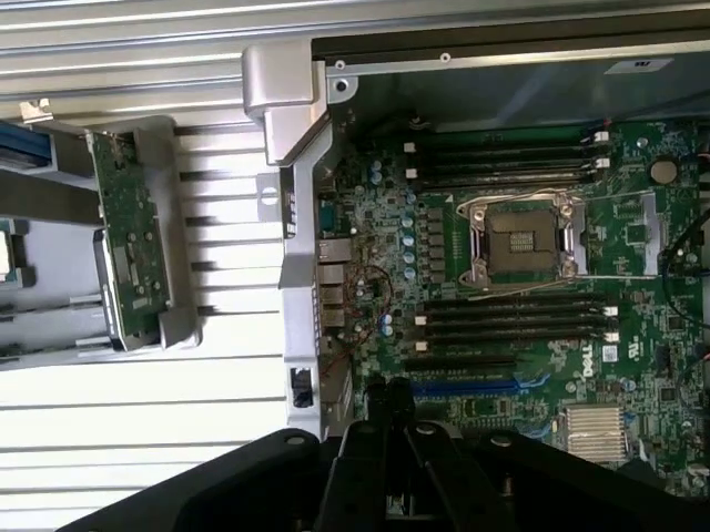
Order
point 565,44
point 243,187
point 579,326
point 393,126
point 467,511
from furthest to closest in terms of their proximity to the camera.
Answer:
point 243,187
point 579,326
point 393,126
point 565,44
point 467,511

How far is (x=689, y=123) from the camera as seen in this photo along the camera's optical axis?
0.34 metres

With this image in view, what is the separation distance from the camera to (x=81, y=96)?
38.8 centimetres

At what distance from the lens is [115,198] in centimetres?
31.6

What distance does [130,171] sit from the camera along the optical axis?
33.6 centimetres

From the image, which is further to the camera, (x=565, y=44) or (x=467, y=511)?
(x=565, y=44)

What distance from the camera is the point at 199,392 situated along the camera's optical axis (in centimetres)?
38.8

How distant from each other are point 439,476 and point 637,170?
355 millimetres

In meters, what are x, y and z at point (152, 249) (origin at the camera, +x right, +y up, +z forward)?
(-0.163, 0.017, 0.352)

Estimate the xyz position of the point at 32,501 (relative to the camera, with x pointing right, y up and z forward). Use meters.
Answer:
(-0.298, -0.214, 0.401)

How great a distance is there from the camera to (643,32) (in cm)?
20.0

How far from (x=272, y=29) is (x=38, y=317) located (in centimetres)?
32.7

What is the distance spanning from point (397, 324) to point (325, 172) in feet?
0.47

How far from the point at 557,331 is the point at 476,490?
0.31m

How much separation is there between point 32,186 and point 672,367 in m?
0.50

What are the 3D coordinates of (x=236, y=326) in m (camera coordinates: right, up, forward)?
(-0.103, -0.049, 0.384)

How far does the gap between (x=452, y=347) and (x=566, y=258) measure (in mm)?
116

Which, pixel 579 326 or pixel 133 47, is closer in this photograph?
pixel 579 326

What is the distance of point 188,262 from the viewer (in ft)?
1.26

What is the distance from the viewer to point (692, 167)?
0.34 metres

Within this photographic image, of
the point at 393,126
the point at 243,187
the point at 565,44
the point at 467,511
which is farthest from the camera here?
the point at 243,187

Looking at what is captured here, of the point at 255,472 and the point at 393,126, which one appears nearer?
the point at 255,472

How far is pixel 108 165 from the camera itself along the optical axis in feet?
1.02
